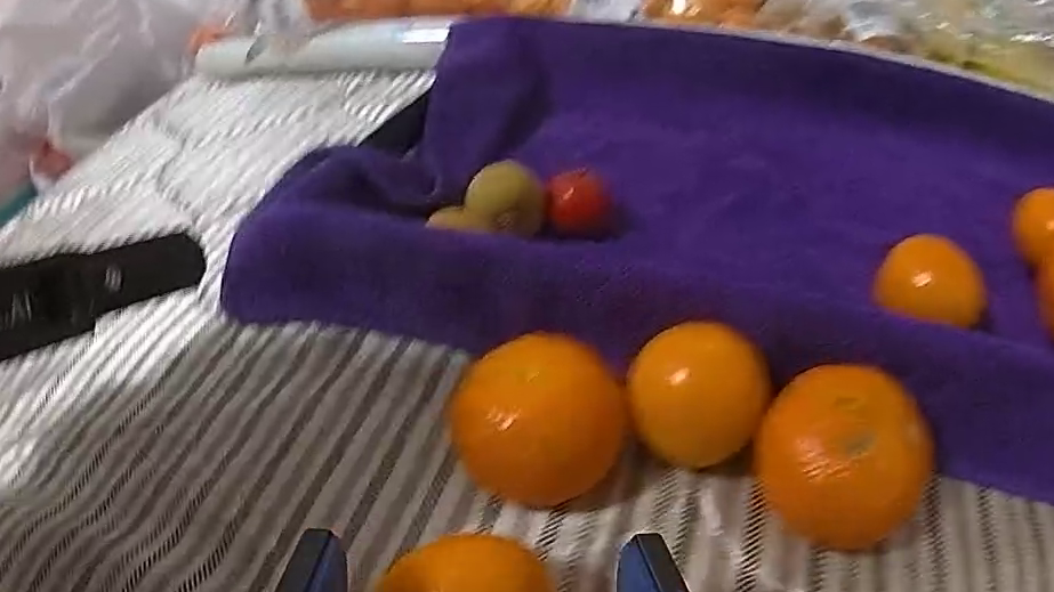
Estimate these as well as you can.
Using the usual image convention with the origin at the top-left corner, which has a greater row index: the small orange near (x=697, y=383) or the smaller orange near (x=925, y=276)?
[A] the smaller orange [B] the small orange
[B]
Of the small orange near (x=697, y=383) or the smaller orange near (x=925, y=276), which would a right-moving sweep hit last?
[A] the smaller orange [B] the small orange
[A]
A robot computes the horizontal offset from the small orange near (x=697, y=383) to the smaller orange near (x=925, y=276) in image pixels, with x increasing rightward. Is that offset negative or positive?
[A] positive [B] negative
[A]
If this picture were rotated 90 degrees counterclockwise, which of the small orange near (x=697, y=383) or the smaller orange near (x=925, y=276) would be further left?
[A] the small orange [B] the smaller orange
[B]
